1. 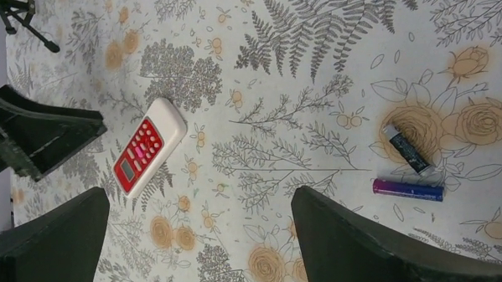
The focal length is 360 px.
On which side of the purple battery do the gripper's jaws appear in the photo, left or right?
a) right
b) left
b) left
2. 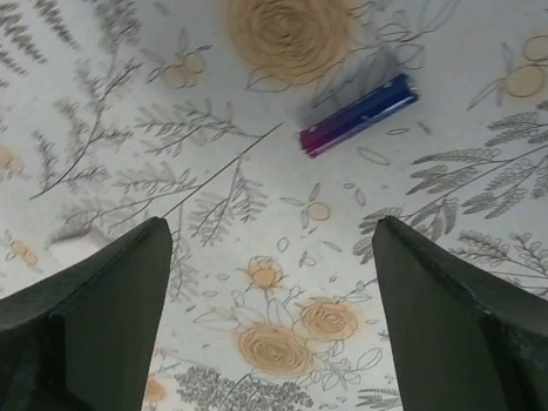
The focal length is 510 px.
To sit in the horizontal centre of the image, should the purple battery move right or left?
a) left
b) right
a) left
